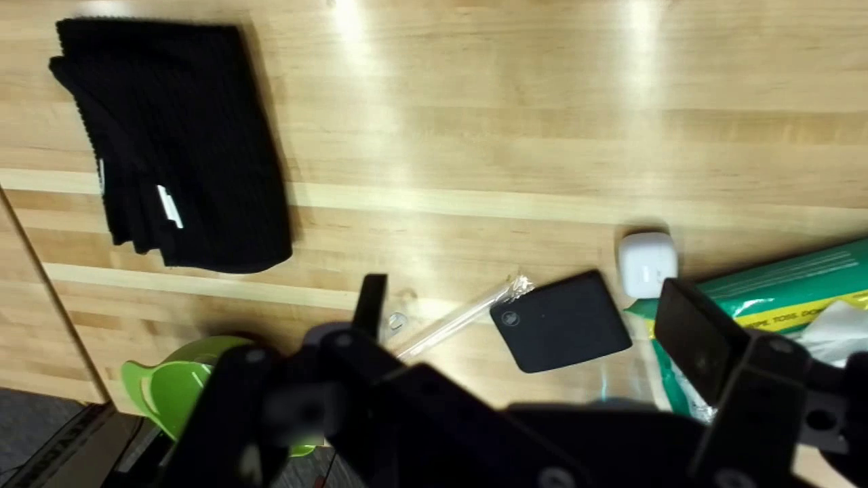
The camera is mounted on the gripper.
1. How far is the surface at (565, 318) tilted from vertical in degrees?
about 85°
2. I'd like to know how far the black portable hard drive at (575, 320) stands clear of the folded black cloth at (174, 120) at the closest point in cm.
about 21.8 cm
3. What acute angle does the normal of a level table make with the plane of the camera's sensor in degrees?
about 57°
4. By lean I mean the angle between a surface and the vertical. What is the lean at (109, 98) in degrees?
about 87°
